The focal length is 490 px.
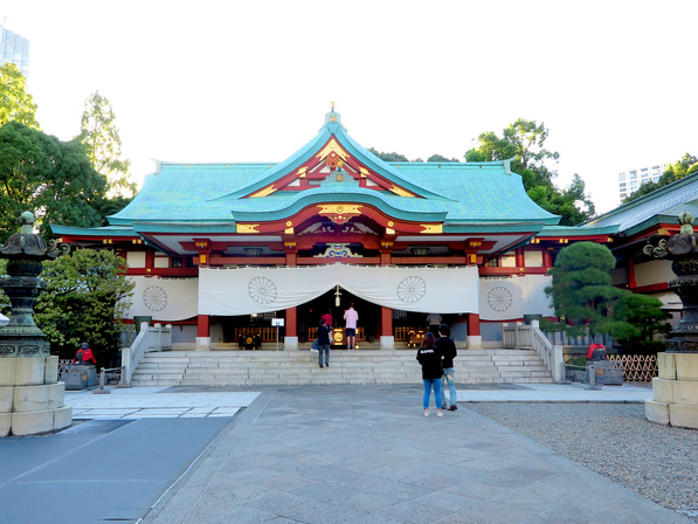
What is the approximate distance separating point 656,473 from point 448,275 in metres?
12.2

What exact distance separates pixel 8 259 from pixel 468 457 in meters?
7.85

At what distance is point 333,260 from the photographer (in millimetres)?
17347

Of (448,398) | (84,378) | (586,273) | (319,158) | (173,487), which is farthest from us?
(319,158)

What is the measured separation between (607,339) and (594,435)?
37.9 feet

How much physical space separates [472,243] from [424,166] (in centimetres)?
834

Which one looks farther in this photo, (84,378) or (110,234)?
(110,234)

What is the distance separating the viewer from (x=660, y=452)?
19.7 feet

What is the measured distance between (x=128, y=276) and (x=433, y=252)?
1203cm

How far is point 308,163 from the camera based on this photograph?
1897cm

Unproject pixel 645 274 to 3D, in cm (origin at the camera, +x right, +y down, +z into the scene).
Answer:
(1172, 48, 1915)

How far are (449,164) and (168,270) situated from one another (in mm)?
14197

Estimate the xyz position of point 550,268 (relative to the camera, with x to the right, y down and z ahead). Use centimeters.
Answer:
(763, 24, 1844)

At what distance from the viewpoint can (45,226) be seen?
972 inches

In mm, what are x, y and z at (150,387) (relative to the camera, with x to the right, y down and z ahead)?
(-5468, 3459, 13403)

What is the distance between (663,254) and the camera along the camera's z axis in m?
8.75

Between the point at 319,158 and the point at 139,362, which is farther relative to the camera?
the point at 319,158

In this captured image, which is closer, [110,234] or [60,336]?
[60,336]

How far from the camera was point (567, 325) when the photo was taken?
16612mm

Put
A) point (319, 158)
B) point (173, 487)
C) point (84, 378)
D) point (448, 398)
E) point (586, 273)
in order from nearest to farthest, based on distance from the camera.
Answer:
1. point (173, 487)
2. point (448, 398)
3. point (84, 378)
4. point (586, 273)
5. point (319, 158)

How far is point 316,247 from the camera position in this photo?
18.0m

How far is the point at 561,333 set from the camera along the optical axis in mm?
16159

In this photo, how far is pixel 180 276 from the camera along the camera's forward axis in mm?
19210
